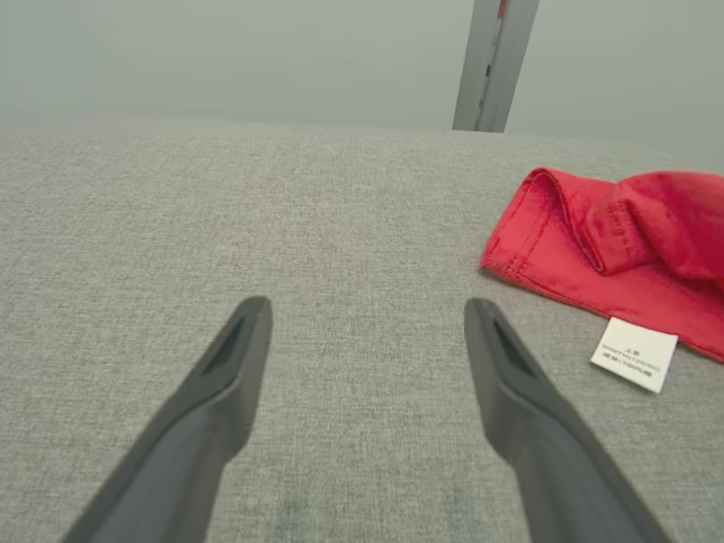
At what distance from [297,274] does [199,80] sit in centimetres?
48.6

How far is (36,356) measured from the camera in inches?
6.85

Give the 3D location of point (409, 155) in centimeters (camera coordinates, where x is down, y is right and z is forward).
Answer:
(-7.8, 3.2, 32.1)

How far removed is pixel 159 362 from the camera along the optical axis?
175 millimetres

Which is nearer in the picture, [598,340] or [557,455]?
[557,455]

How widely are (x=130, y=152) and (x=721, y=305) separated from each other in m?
0.335

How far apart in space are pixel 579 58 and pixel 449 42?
0.171 m

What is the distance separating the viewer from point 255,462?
0.149 m

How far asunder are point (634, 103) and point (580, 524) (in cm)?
73.1

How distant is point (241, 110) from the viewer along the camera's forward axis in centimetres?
62.9

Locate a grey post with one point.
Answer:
(501, 36)

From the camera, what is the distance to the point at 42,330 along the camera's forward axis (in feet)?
0.602

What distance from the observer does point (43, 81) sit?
585mm

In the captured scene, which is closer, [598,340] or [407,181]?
[598,340]

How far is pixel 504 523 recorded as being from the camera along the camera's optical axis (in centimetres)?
14.0

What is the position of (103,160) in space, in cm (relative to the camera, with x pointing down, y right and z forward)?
(-7.0, -16.1, 29.5)

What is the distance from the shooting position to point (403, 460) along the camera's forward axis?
0.153 metres
